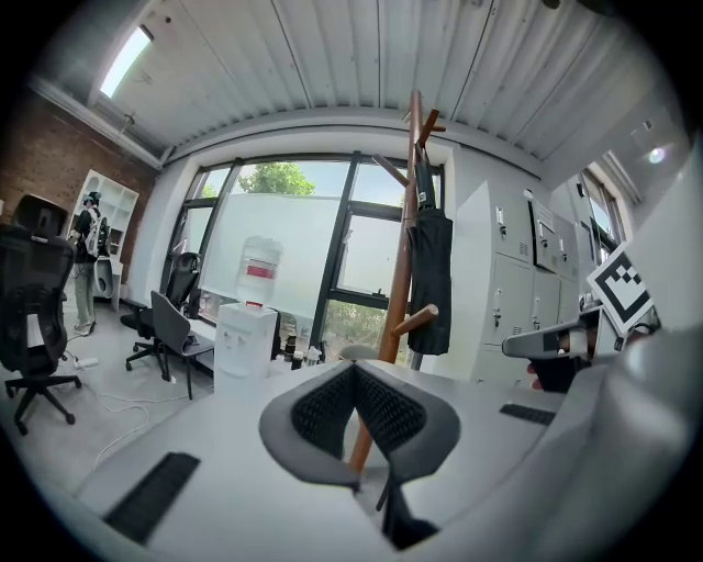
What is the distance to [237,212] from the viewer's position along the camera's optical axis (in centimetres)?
166.2

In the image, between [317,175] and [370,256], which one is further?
[317,175]

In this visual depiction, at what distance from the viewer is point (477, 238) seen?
799mm

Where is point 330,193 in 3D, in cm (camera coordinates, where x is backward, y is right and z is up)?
(-156.3, -22.2, 89.3)

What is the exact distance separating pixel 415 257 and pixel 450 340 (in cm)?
92.4

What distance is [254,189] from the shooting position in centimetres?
168.0

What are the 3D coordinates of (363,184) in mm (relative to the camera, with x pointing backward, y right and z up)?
(-1550, 113, 985)

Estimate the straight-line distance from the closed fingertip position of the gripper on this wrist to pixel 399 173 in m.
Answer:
0.33

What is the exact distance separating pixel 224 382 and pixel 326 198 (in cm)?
176.1

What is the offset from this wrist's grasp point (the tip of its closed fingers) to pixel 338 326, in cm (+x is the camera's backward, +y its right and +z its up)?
(-133.0, -12.4, -34.8)

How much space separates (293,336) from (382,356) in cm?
126.5

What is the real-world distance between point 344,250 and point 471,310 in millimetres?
1084

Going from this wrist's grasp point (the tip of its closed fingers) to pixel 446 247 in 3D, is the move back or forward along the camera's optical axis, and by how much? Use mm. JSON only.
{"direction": "forward", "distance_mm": 113}

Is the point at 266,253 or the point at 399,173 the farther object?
the point at 266,253

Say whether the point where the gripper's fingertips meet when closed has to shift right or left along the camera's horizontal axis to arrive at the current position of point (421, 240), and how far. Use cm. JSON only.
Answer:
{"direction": "right", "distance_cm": 9.5}

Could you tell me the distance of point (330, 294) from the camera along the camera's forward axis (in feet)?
4.66

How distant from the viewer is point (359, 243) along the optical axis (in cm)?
147.2

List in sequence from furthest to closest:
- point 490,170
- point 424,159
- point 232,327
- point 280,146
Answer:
point 280,146
point 490,170
point 232,327
point 424,159

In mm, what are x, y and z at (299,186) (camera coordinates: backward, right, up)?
(-1615, -571, 1039)

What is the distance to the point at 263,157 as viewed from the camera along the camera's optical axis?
1700 mm

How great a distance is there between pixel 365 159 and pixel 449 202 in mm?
995

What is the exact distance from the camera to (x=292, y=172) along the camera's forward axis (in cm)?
164.7

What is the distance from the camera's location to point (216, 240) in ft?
5.44

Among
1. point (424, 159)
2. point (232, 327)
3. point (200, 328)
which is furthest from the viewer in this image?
point (200, 328)

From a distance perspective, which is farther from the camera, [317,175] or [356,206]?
[317,175]

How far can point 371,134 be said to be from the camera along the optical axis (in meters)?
1.27

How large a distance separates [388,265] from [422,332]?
4.098 feet
